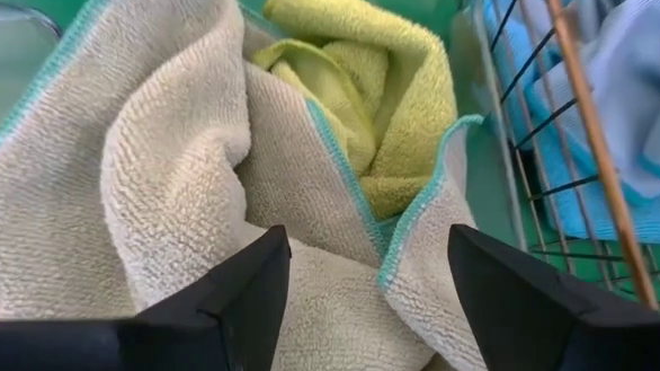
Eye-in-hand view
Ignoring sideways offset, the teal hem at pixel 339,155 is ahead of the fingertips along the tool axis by 0.06 m.
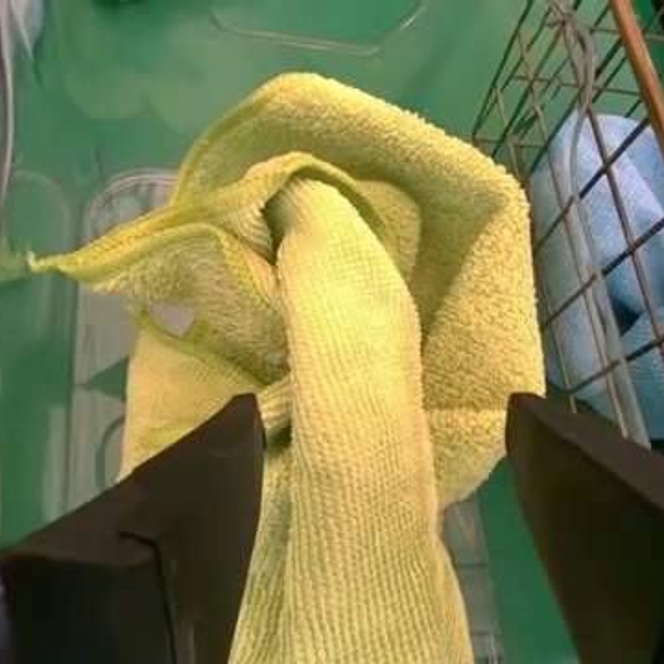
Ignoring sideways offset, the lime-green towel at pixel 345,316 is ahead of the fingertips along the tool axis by 0.04 m.
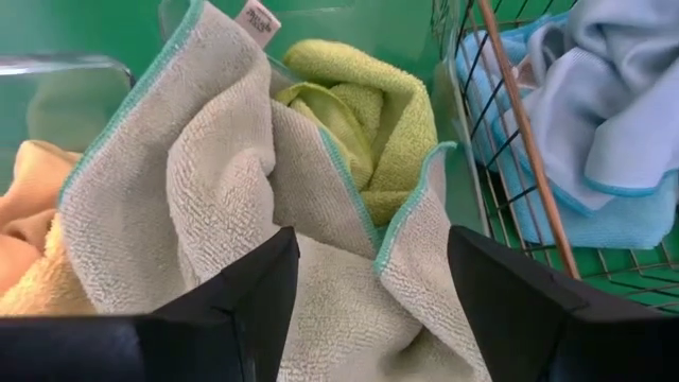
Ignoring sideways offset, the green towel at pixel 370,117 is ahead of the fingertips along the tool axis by 0.16 m.
